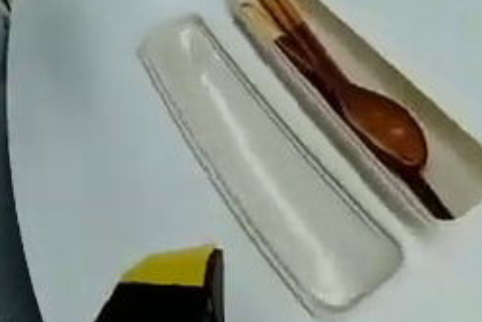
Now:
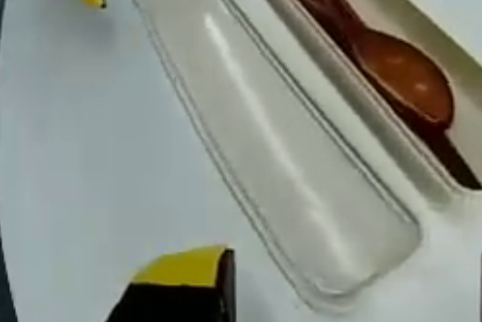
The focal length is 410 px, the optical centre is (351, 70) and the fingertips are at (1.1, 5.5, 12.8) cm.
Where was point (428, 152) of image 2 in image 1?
[406, 189]
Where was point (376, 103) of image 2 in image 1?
[360, 150]
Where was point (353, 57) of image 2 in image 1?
[340, 112]
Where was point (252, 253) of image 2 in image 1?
[260, 275]
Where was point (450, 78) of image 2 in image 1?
[422, 126]
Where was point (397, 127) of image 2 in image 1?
[378, 169]
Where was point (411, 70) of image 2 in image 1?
[390, 121]
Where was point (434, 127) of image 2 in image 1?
[410, 168]
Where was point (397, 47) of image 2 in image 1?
[378, 102]
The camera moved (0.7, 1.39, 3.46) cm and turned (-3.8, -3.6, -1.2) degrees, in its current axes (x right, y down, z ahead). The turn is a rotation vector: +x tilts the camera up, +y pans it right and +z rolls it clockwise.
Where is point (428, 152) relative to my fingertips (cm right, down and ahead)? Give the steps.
In image 1: (406, 189)
Lens distortion: too large to triangulate
Depth by eye ≈ 15.5 cm
Right of the camera = (x - centre x) × depth / focal length = (428 - 351) × 15.5 / 410 = 2.9 cm
Down from the camera = (y - centre y) × depth / focal length = (152 - 70) × 15.5 / 410 = 3.1 cm
Offset = (right, down, depth) - fingertips = (2.9, 3.1, 15.5) - (1.1, 5.5, 12.8) = (1.8, -2.4, 2.7) cm
Between the fingers? no
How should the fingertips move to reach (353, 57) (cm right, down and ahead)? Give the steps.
In image 1: (340, 112)
Lens distortion: small
With the camera's turn undone = (340, 112) rotated by (3.8, 3.6, 1.2) degrees = (365, 85)
Disparity in y = 85 - 57 = 28 px
Pixels from centre = 85 - 70 = 15 px
Depth = (focal length × move down - pixels from centre × move ahead) / disparity = (410 × 1.39 - 15 × 3.46) / 28 = (569.9 - 51.9) / 28 = 518 / 28 = 18.5 cm
Right of the camera = (x - centre x) × depth / focal length = (353 - 351) × 18.5 / 410 = 0.1 cm
Down from the camera = (y - centre y) × depth / focal length = (57 - 70) × 18.5 / 410 = -0.6 cm
Offset = (right, down, depth) - fingertips = (0.1, -0.6, 18.5) - (1.1, 5.5, 12.8) = (-1.0, -6.1, 5.7) cm
Between the fingers? no
